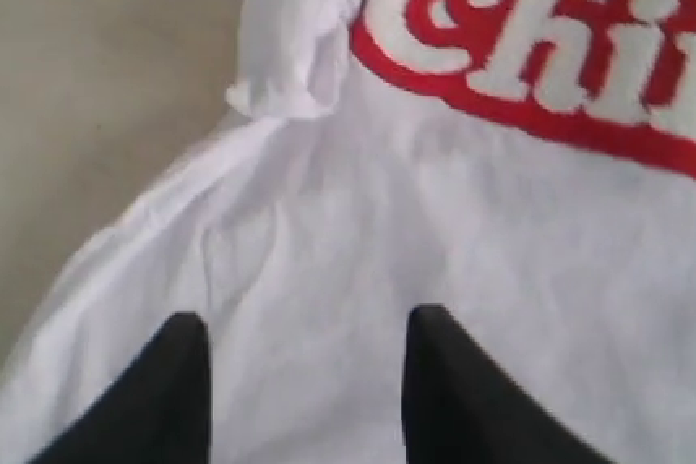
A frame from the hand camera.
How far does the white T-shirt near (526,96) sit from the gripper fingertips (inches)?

9.6 inches

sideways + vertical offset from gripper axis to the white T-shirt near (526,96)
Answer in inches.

right 3.8 inches, then down 0.9 inches

